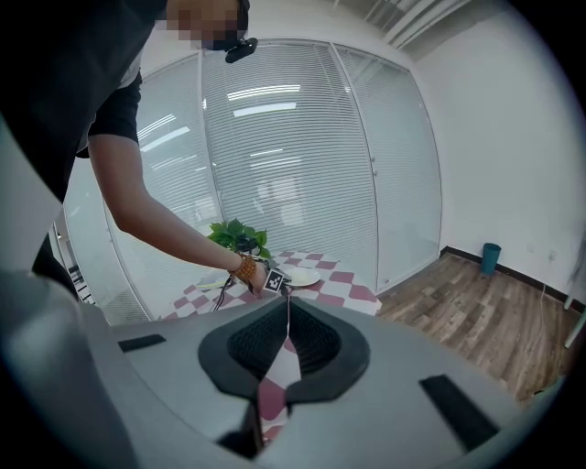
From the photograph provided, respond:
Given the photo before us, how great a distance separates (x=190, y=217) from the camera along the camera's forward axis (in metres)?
0.771

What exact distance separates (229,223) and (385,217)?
1109mm

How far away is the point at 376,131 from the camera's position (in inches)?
32.15

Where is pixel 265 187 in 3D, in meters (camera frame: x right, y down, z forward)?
(-0.159, -0.271, 0.804)

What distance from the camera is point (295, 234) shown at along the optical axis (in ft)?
2.945

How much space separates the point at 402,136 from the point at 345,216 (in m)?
0.915

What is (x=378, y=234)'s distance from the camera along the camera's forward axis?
1.005 m

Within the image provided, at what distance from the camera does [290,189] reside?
830 millimetres

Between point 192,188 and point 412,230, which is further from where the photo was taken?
point 412,230

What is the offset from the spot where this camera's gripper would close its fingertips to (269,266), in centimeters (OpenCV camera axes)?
(-5.5, 4.2, 27.5)

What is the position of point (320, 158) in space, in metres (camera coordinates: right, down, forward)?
(0.181, -0.467, 0.814)

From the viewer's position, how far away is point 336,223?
928 mm

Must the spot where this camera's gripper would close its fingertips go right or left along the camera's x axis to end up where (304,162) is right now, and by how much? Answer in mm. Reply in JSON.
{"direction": "right", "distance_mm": 87}

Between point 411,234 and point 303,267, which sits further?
point 411,234

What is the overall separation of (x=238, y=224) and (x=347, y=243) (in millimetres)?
754

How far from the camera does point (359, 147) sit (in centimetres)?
82.9

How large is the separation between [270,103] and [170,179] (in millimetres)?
793

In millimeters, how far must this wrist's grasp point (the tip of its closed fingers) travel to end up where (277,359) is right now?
244

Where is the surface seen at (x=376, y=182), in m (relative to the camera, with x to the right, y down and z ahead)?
(0.633, -0.369, 0.906)

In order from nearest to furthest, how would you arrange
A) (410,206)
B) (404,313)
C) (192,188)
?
1. (192,188)
2. (404,313)
3. (410,206)

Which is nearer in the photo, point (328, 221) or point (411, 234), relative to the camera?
point (328, 221)

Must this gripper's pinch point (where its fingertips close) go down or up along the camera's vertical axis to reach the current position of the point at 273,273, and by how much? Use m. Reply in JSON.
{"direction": "down", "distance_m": 0.049}

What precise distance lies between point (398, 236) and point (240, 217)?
50.74 inches

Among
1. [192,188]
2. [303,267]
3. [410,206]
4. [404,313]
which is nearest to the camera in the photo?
[303,267]

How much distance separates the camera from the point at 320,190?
0.860m

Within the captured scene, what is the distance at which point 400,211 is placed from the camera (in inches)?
39.28

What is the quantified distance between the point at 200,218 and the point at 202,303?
543 millimetres
